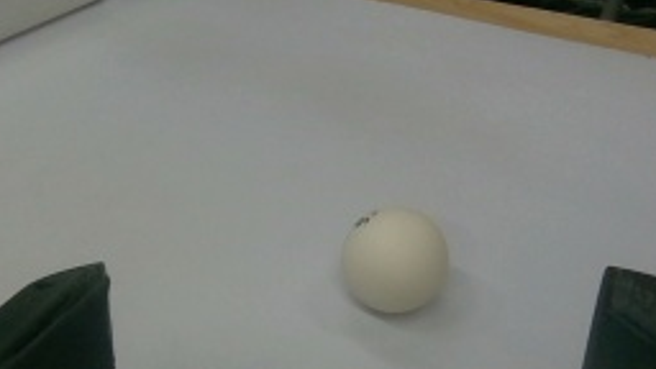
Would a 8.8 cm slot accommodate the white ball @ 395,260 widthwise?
Yes.
